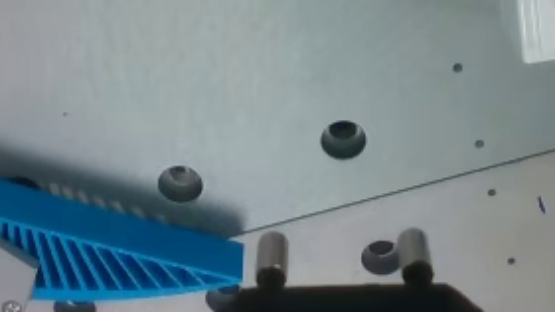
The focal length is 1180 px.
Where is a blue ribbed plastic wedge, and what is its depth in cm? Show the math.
Pixel: (93, 251)
Endpoints: (71, 299), (96, 206)
Span in pixels = sqrt((96 - 71)^2 + (299 - 206)^2) = 96 px
Physical span ≈ 3.8 cm
Distance from the camera = focal length * physical span / span in pixels = 1180 * 3.8 / 96 = 46.7 cm
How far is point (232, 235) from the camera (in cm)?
49.8
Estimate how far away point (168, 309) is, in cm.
51.3
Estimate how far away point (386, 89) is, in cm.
47.1
